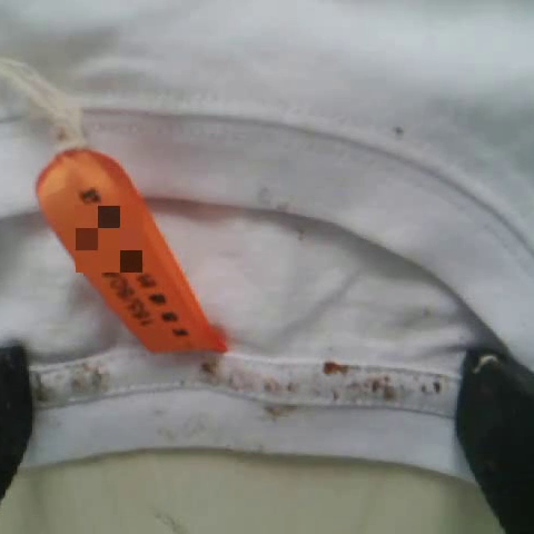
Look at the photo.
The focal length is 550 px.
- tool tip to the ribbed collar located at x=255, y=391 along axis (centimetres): 0.6
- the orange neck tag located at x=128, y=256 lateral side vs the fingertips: left
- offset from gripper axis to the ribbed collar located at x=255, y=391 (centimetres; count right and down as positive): 0.1, 0.5
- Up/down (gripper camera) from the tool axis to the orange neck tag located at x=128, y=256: up
